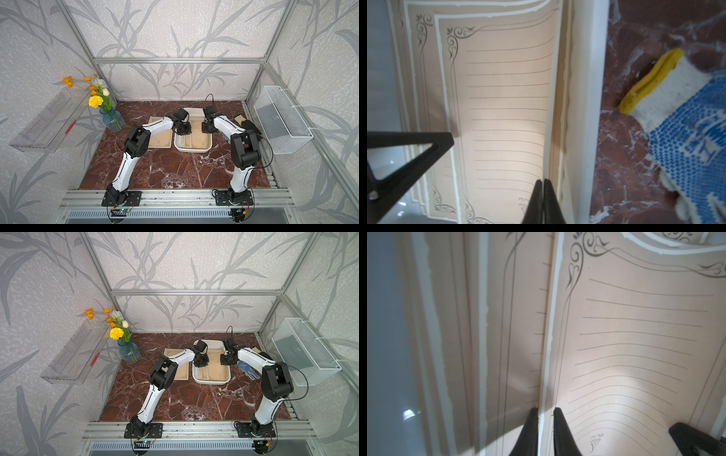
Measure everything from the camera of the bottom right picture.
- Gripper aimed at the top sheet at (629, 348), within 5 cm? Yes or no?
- no
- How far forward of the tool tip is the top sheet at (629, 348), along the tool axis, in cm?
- 4.6 cm
